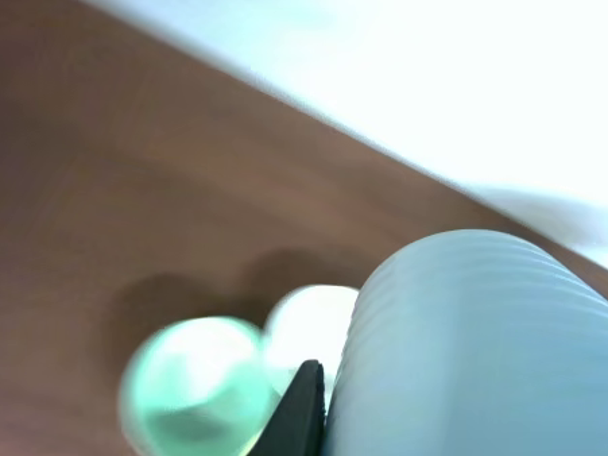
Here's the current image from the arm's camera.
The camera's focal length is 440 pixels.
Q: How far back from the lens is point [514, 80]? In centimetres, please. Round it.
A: 41 cm
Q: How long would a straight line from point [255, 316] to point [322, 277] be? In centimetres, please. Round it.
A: 9 cm
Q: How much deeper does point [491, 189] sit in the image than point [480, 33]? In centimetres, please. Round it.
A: 20 cm
